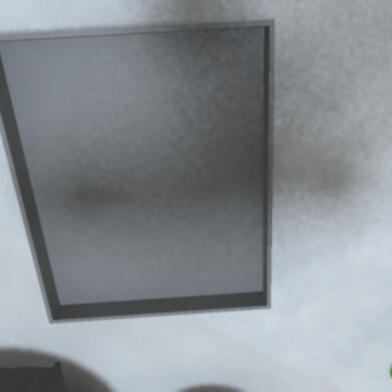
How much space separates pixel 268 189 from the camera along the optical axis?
189 mm

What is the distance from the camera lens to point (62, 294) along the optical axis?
226 mm

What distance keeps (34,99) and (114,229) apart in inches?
3.04

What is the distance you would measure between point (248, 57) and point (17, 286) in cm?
18.5

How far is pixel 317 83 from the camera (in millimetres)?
186

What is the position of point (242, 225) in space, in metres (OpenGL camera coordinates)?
(0.026, -0.017, -0.212)

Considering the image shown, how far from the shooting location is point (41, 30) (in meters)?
0.176

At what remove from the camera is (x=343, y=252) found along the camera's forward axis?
223 mm

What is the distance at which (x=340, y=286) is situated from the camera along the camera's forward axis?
0.759ft

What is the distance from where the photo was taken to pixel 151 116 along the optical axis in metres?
0.188

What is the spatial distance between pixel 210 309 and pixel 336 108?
0.422 feet

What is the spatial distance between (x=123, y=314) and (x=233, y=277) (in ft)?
0.219

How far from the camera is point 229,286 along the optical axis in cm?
22.6

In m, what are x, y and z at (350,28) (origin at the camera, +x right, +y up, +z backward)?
(0.073, 0.079, -0.177)
